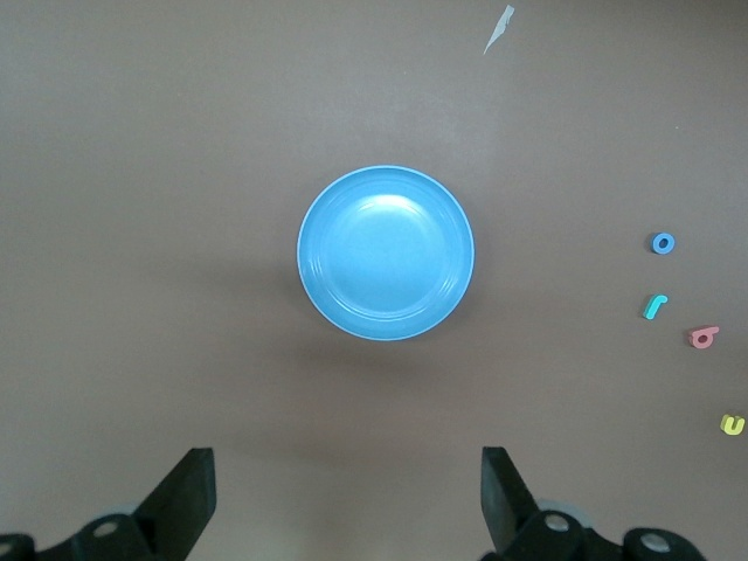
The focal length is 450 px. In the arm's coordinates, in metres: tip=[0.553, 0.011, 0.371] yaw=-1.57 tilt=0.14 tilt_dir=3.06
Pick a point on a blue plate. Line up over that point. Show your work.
Blue plate: pixel (386, 253)
Going straight down, the gripper lands at: (372, 265)
Gap right in the image ~ 0.017 m
Gap up in the image ~ 0.015 m
Image right, in the arm's axes = (cos(yaw), sin(yaw)) = (cos(-1.57), sin(-1.57)) = (0.001, -1.000)
Image up, in the arm's axes = (-sin(yaw), cos(yaw)) = (1.000, 0.001)
Move = gap right * image right + gap up * image up = 0.017 * (0.001, -1.000) + 0.015 * (1.000, 0.001) = (0.015, -0.017) m
Goal = tip + move = (0.553, 0.011) + (0.015, -0.017) = (0.568, -0.006) m
Length of the move = sqrt(0.015**2 + (-0.017)**2) = 0.023 m
Lined up before moving (within 0.02 m)? 0.023 >= 0.02, so no
